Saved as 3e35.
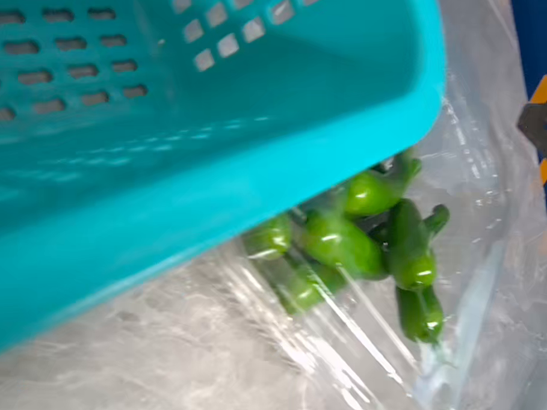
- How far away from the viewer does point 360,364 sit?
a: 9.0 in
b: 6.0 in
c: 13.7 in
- a
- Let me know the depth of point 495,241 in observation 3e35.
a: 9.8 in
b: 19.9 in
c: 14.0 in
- c
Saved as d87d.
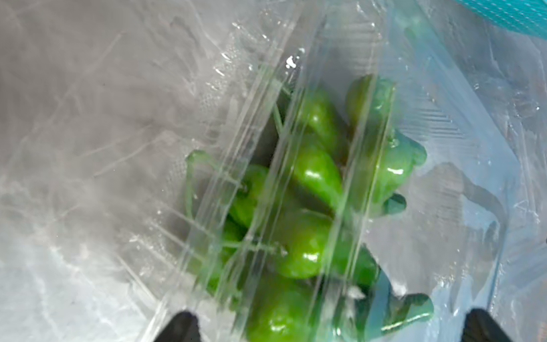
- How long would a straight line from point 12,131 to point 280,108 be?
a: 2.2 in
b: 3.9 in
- b
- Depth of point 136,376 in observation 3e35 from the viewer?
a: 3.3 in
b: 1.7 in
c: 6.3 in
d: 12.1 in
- c
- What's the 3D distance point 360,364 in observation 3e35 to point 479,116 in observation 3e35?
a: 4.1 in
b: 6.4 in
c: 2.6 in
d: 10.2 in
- d
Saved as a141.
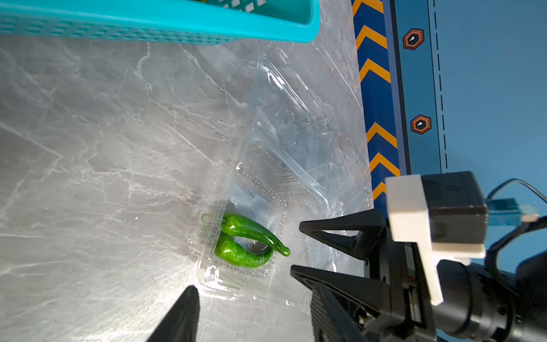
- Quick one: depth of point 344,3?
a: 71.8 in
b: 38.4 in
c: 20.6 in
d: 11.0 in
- c
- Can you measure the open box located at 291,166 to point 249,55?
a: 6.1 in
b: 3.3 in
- a
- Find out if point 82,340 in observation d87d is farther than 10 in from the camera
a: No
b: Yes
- a
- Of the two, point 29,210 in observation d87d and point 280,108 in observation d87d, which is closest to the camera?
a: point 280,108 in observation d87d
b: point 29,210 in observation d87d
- b
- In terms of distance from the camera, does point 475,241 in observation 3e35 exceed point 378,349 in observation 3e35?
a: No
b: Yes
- b
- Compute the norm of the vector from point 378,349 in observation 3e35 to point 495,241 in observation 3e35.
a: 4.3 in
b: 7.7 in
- b
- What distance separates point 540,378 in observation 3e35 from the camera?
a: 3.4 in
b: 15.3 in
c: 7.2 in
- b
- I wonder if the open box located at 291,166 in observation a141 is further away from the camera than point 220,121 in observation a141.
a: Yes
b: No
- a
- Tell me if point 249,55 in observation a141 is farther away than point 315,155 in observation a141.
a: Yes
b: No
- b
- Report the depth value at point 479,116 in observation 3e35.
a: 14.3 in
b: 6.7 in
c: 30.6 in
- a
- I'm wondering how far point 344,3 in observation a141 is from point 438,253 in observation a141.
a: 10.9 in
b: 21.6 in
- b
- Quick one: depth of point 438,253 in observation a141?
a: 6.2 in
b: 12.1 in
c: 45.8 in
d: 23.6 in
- a
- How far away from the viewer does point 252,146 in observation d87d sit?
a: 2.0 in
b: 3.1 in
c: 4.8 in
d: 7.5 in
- d
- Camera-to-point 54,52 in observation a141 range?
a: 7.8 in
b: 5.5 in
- b
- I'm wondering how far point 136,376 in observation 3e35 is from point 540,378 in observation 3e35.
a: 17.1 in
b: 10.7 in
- a
